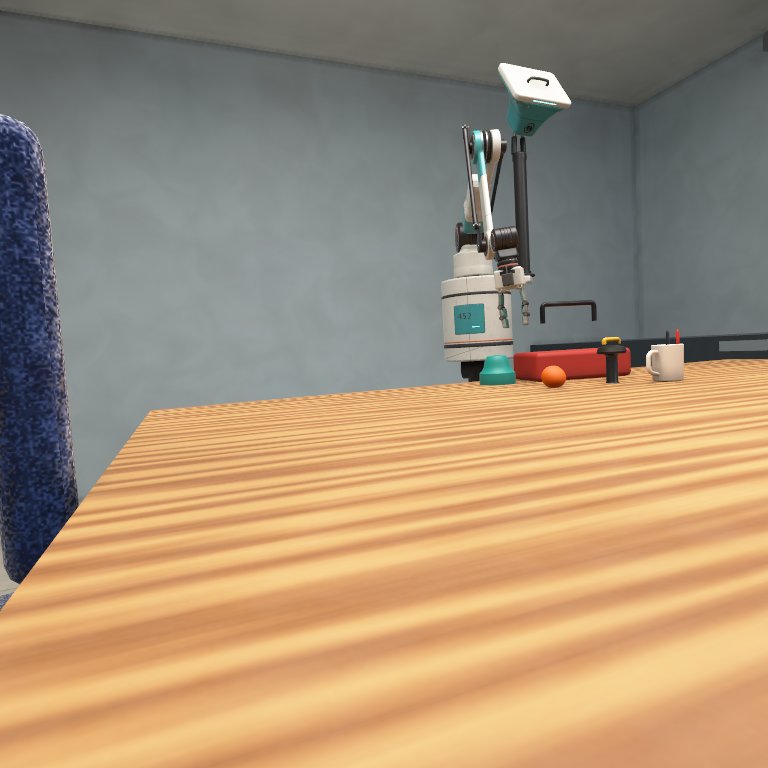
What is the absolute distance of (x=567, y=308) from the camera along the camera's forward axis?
4.858 metres

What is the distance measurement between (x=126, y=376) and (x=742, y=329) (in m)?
4.836

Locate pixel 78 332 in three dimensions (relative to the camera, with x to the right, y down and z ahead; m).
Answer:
(-2.046, -0.345, 3.407)

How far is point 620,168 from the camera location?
16.470ft

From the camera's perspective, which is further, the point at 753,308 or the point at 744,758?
the point at 753,308

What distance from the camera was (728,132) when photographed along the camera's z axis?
13.829 feet

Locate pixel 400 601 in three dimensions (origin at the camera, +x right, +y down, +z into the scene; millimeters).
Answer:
(8, 109, 255)

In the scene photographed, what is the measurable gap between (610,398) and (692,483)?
0.651 meters

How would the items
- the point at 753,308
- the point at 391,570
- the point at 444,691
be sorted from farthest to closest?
the point at 753,308 → the point at 391,570 → the point at 444,691

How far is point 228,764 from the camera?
15.9 cm

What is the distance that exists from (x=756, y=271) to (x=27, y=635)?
5093mm

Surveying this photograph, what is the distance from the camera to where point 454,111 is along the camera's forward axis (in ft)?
14.246

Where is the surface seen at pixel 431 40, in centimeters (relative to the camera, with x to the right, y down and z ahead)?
(35.1, -253.6, 375.6)

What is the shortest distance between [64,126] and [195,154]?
2.644 feet

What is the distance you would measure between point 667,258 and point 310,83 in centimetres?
356.4

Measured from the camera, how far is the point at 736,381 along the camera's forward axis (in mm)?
1231

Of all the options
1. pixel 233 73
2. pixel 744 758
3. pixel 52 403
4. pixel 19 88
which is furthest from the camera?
pixel 233 73

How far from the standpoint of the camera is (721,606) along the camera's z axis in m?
0.233

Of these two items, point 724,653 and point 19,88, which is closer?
point 724,653

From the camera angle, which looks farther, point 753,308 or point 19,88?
point 753,308

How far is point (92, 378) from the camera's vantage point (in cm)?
344.8

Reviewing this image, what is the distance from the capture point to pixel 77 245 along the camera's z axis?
3.384 m

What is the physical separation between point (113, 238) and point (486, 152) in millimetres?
2793
